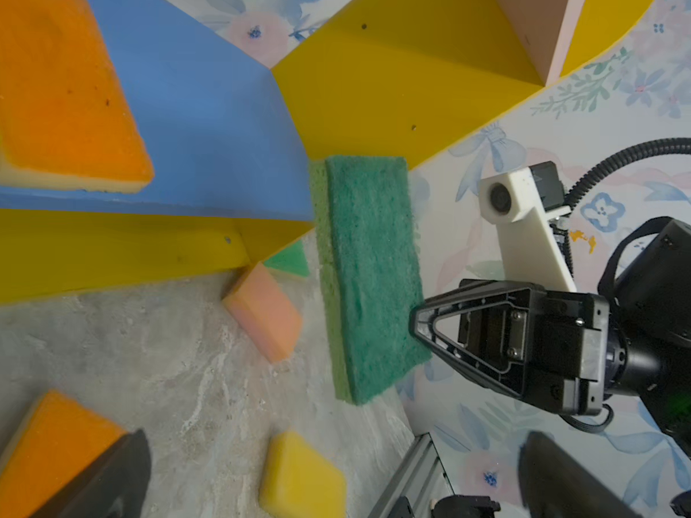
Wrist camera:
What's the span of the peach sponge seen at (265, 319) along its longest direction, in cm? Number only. 10.9
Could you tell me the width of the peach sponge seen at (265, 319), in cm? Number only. 7.2
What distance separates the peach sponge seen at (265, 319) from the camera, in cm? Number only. 46.3
